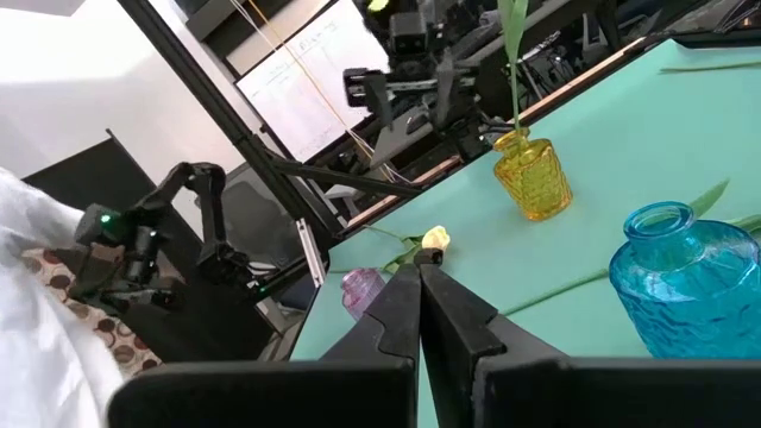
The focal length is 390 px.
how far left right up down to get on the green stem near (568, 287)
(in cm) Answer: right 15 / down 13
How far is it, along the gripper's heading, from the fingertips to the green stem near (568, 287)? (in cm) Answer: 21
